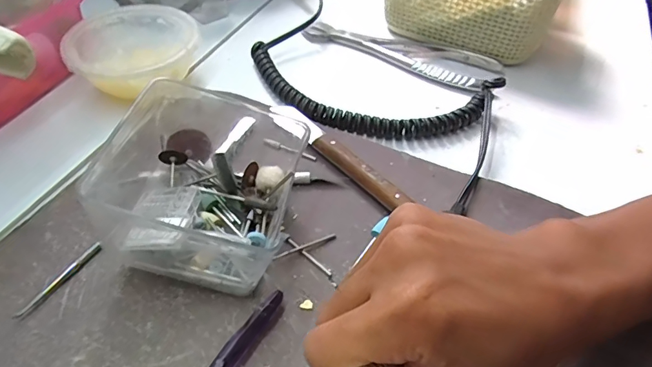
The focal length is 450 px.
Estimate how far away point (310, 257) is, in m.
0.271
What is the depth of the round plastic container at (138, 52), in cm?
38.4
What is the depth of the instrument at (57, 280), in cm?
25.4
